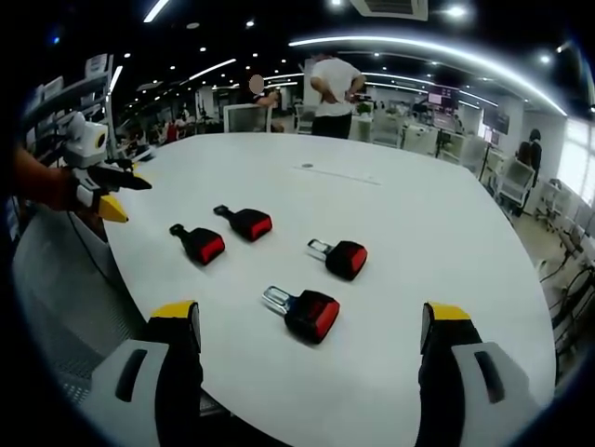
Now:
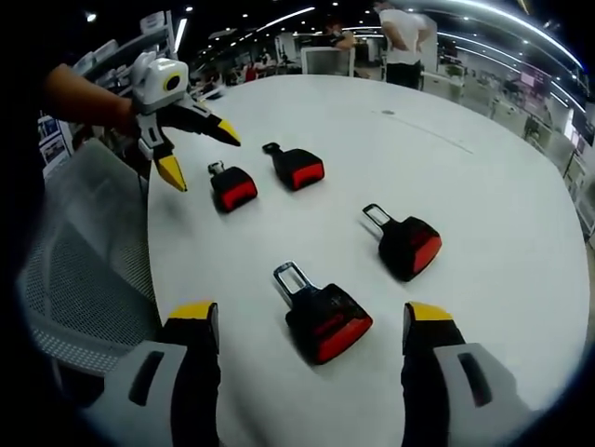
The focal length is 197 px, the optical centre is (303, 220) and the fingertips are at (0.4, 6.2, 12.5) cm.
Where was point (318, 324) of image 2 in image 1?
[308, 313]
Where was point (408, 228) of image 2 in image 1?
[342, 248]
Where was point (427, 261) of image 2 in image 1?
[360, 265]
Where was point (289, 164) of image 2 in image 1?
[244, 221]
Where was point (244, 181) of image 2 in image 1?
[214, 238]
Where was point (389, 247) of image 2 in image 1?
[332, 262]
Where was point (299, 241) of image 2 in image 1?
[270, 273]
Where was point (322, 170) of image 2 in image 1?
[270, 223]
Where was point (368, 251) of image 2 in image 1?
[319, 269]
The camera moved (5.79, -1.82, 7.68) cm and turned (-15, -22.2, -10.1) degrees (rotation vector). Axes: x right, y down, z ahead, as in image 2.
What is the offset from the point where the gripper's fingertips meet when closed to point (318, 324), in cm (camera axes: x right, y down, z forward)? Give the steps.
In image 1: (308, 313)
Lens distortion: small
With the camera's turn undone = (308, 313) rotated by (15, 22.2, 10.1) degrees = (373, 266)
Shift in y = 266 - 324 = -58 px
Pixels from centre = 266 - 220 = 46 px
Depth = (focal length * move down - pixels from centre * move ahead) / shift = (197 * (-1.82) - 46 * 7.68) / (-58) = (-358.54 - 353.28) / (-58) = -711.82 / (-58) = 12.3 cm
Right of the camera: about 1.1 cm
Down from the camera: about 7.2 cm
Offset = (right, down, depth) - fingertips = (1.1, 7.2, 12.3) - (0.4, 6.2, 12.5) = (0.7, 1.0, -0.2) cm
Would the fingertips close on that exact spot? maybe
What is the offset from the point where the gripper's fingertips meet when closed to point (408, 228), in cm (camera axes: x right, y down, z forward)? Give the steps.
In image 1: (342, 248)
Lens distortion: too large to triangulate
Estimated depth: about 15.7 cm
Right of the camera: about 9.3 cm
Down from the camera: about 0.7 cm
Offset = (right, down, depth) - fingertips = (9.3, 0.7, 15.7) - (0.4, 6.2, 12.5) = (8.9, -5.5, 3.2) cm
Would the fingertips close on that exact spot? no
